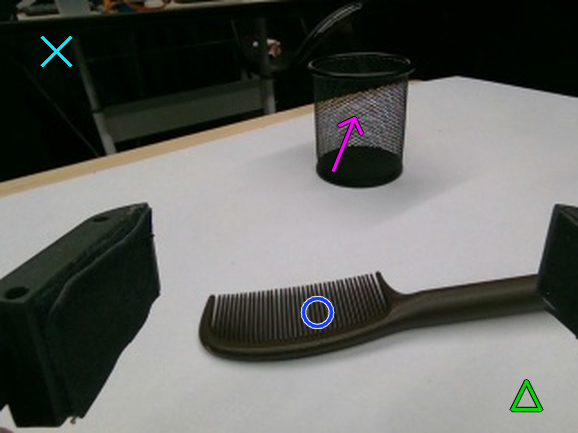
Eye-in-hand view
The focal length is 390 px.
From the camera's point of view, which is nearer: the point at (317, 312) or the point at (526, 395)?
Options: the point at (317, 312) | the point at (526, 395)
the point at (526, 395)
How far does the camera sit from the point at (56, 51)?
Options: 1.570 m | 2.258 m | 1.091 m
1.570 m
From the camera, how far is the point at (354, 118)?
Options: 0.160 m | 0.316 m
0.316 m
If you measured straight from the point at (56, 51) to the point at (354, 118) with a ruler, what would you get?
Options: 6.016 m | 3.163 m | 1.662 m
1.662 m
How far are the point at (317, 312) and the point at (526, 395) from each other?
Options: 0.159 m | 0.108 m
0.108 m
